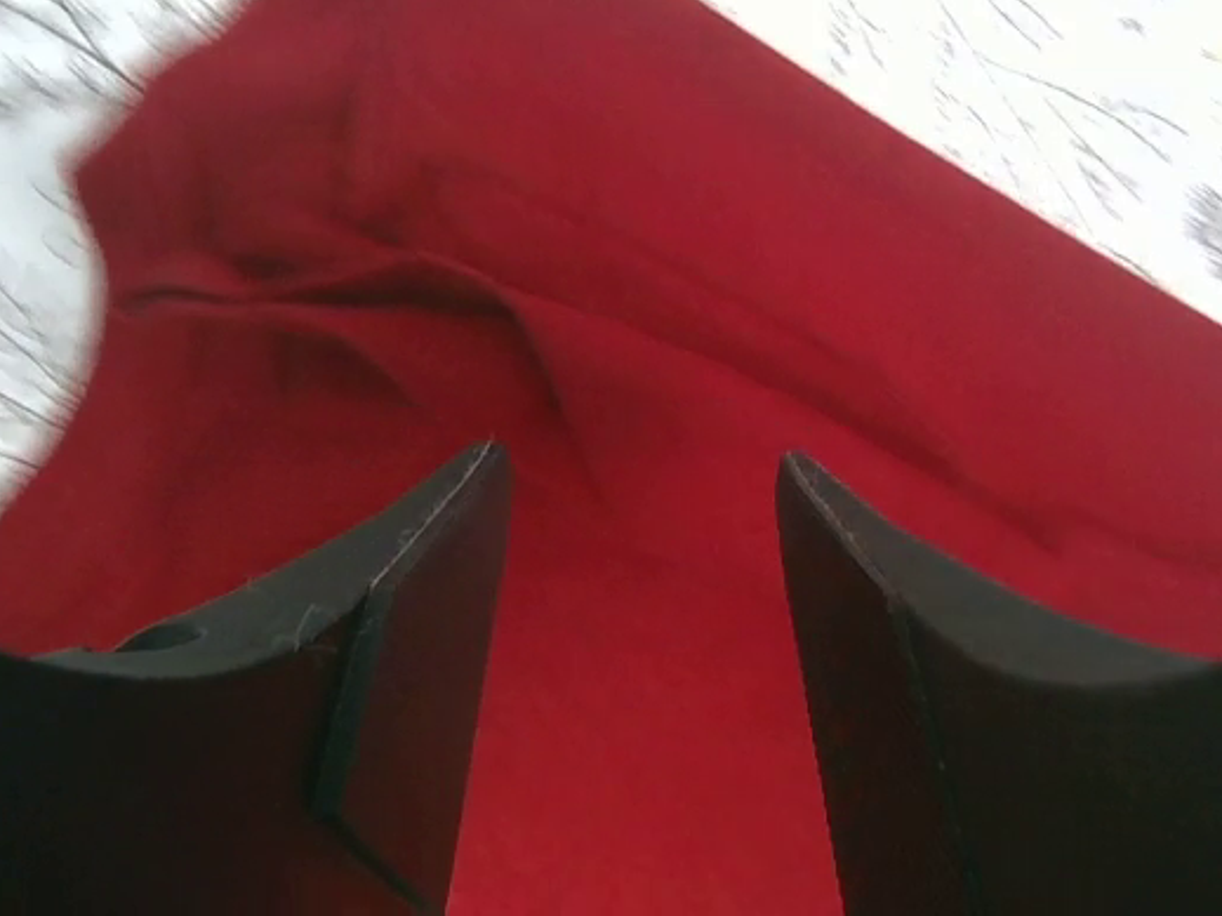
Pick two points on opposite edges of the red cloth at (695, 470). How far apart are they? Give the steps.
True size: about 20.9 cm
Edge pixels: (461, 846), (904, 137)
Size in the image = sqrt((904 - 461)^2 + (846 - 137)^2) = 836 px
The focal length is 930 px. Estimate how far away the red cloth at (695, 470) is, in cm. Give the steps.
Distance = focal length * true size / size in the image = 930 * 20.9 / 836 = 23.2 cm
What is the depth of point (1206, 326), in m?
0.251
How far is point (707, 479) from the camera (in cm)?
23.0
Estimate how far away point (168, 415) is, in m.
0.211
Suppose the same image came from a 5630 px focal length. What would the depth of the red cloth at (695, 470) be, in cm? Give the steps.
Distance = focal length * true size / size in the image = 5630 * 20.9 / 836 = 140.7 cm
